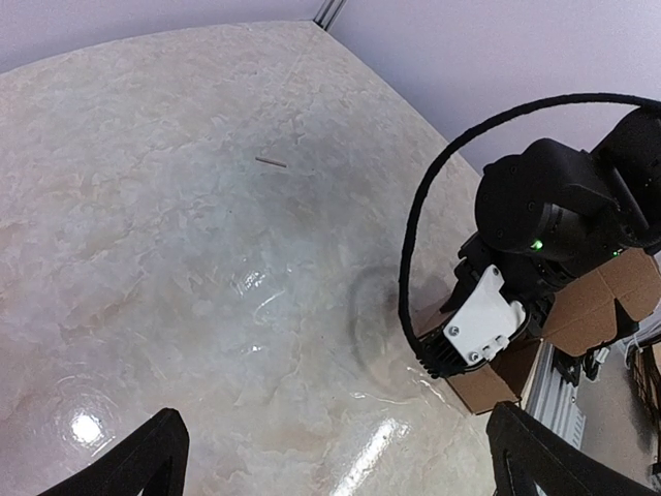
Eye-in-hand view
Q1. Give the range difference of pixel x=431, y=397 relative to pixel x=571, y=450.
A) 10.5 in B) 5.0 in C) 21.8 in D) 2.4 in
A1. A

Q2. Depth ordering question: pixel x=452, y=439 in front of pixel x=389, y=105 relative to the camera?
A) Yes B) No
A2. A

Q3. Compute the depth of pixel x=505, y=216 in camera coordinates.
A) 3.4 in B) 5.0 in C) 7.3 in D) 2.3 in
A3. C

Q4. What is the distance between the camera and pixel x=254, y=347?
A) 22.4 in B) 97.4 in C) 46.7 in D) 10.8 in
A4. D

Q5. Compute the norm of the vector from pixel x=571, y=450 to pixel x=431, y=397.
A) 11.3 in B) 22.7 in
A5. A

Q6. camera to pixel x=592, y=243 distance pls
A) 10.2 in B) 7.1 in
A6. B

